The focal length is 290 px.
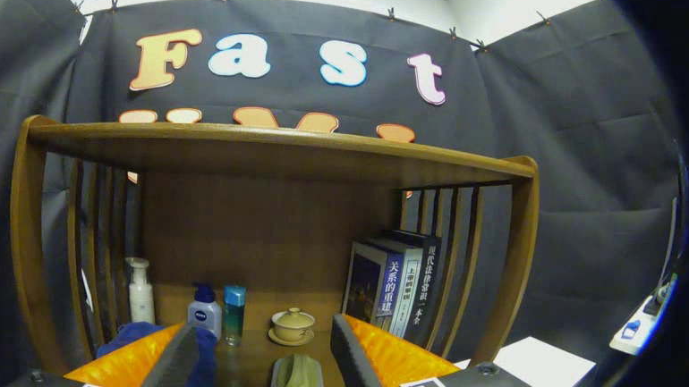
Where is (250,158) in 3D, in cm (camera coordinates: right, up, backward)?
(-10.4, 4.6, -31.6)

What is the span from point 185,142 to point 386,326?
439 millimetres

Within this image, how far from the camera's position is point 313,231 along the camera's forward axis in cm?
59.9

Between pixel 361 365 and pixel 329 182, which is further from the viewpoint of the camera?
pixel 329 182

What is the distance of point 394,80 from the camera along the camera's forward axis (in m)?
1.232

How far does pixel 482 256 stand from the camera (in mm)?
1100

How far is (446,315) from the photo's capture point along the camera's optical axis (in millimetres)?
438

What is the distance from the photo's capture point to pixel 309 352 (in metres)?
0.485

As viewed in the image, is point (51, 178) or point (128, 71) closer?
point (51, 178)

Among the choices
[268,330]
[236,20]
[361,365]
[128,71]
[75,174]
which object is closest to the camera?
[361,365]

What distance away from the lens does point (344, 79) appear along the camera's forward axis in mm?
1170

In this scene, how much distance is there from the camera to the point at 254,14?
1.102m

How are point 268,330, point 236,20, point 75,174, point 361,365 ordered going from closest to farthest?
1. point 361,365
2. point 75,174
3. point 268,330
4. point 236,20

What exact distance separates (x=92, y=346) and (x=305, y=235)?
461mm

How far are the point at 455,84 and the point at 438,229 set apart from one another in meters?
1.164

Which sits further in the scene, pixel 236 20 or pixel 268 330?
pixel 236 20

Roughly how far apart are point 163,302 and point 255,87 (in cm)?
96.1

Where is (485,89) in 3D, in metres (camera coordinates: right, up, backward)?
(0.830, 0.647, -1.406)

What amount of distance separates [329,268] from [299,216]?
0.144m

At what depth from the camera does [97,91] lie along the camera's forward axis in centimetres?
80.5

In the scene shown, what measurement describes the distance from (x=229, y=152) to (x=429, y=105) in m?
1.194

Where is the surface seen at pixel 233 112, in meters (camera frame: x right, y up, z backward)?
(-0.409, 0.368, -1.033)

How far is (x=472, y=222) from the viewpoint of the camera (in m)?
0.427
